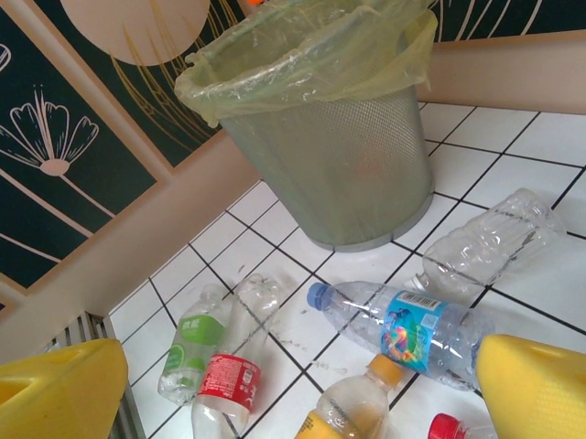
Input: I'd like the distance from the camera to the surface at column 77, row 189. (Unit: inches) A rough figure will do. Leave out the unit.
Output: 26
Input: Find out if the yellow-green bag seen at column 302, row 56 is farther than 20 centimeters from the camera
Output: Yes.
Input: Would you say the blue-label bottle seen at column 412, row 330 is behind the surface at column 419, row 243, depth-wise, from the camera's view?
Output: No.
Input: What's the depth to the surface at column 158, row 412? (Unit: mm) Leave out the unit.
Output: 468
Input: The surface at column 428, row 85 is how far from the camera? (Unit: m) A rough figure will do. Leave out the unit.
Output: 0.36
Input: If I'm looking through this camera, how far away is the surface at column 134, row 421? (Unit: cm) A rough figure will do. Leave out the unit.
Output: 48
